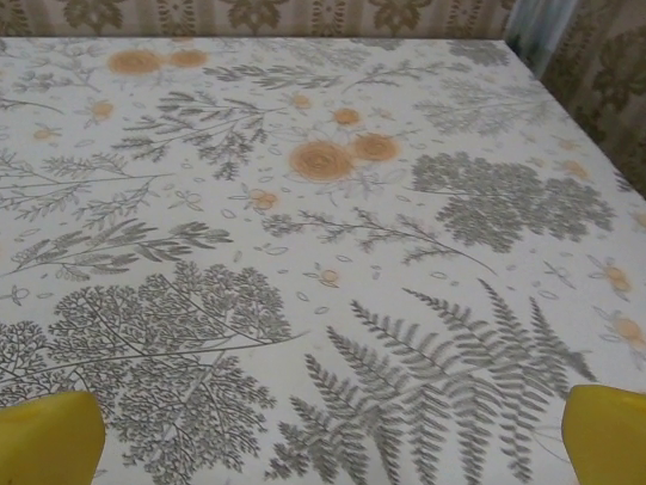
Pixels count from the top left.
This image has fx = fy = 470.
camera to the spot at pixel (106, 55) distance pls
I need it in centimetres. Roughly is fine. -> 37 centimetres
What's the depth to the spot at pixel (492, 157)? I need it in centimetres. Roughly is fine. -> 33 centimetres
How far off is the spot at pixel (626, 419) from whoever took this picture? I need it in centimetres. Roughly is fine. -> 8 centimetres
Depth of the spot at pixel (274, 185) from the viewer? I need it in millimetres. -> 287 millimetres
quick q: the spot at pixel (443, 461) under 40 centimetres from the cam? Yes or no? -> yes
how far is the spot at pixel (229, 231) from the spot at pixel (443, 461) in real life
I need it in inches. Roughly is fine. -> 6 inches
